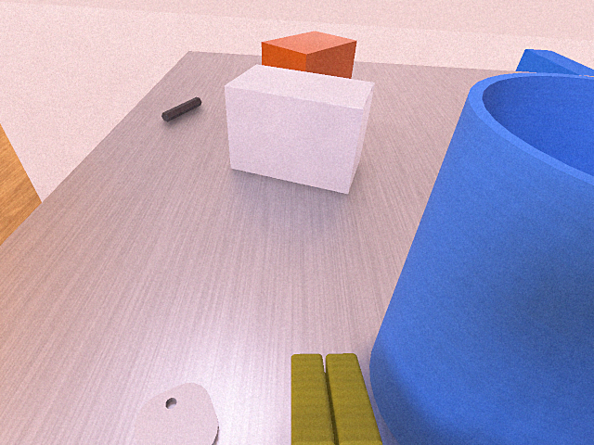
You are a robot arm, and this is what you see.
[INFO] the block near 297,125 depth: 221 millimeters
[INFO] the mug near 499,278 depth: 68 millimeters
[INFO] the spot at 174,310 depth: 161 millimeters
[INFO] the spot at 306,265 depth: 188 millimeters
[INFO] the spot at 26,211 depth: 660 millimeters
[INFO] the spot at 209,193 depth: 234 millimeters
